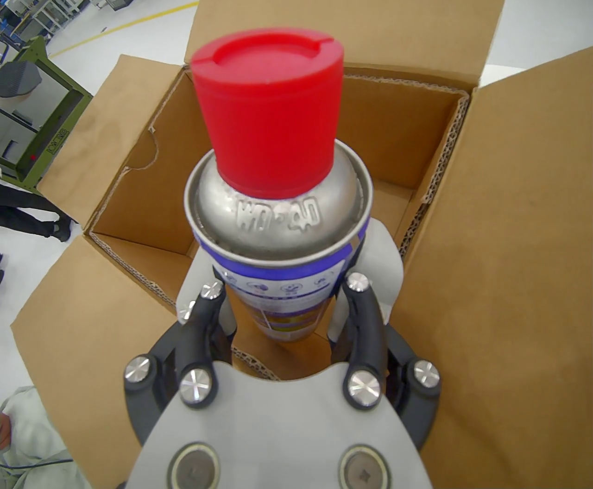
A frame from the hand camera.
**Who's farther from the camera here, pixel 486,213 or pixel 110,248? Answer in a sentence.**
Ranking pixel 486,213 and pixel 110,248 by depth, the farther comes out as pixel 110,248.

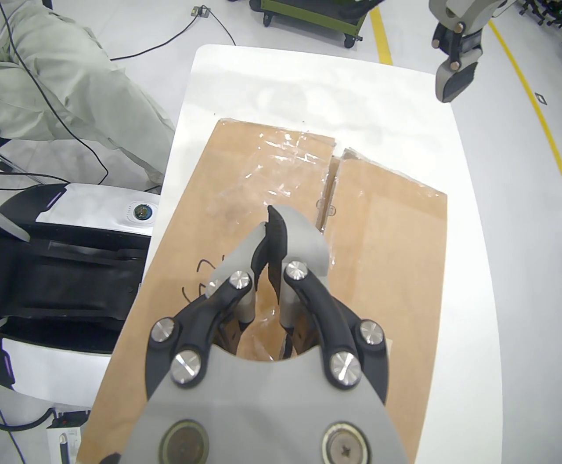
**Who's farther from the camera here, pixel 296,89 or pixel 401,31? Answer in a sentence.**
Ranking pixel 296,89 and pixel 401,31 by depth, the farther comes out as pixel 401,31.

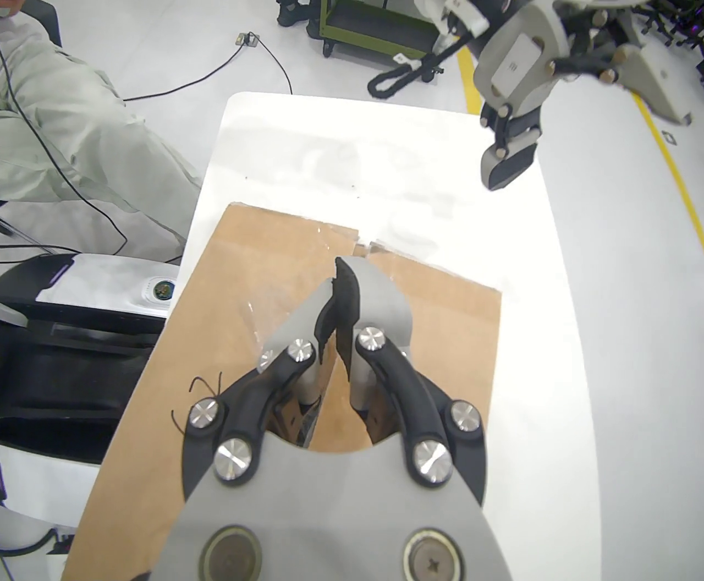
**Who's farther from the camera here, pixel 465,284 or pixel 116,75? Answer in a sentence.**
Ranking pixel 465,284 and pixel 116,75 by depth, the farther comes out as pixel 116,75.

